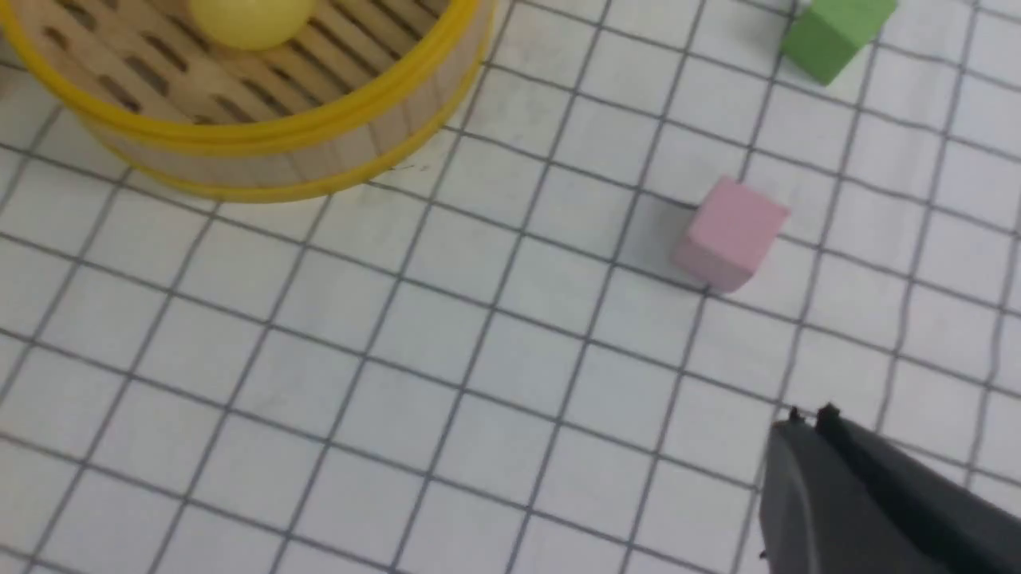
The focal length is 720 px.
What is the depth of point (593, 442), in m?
0.330
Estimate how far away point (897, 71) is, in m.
0.383
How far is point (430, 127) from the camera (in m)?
0.356
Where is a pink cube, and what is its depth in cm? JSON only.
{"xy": [728, 237], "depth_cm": 32.1}
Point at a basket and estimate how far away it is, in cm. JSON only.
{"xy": [274, 124], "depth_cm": 29.4}
